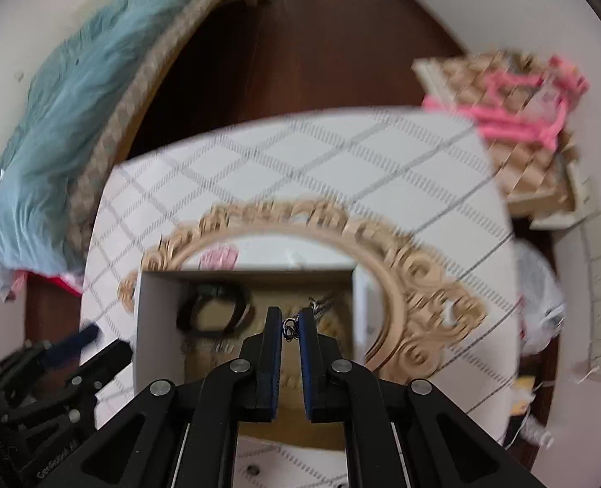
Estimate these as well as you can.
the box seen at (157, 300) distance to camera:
20 cm.
